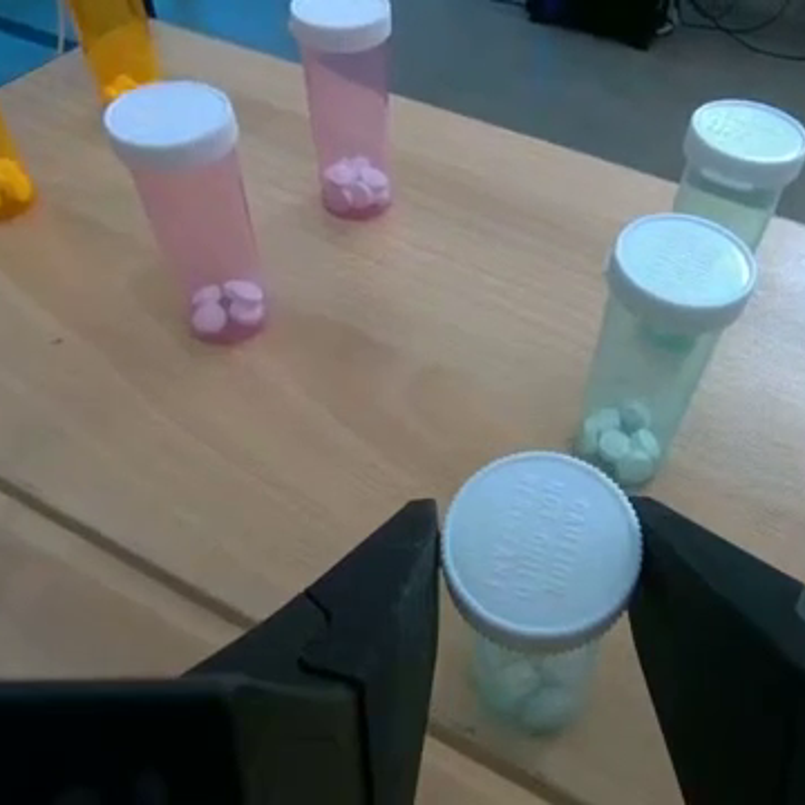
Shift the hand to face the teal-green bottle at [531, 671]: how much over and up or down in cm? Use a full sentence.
Before approaching the teal-green bottle at [531, 671], the arm must first move 0.0 cm to the left and 3.4 cm down.
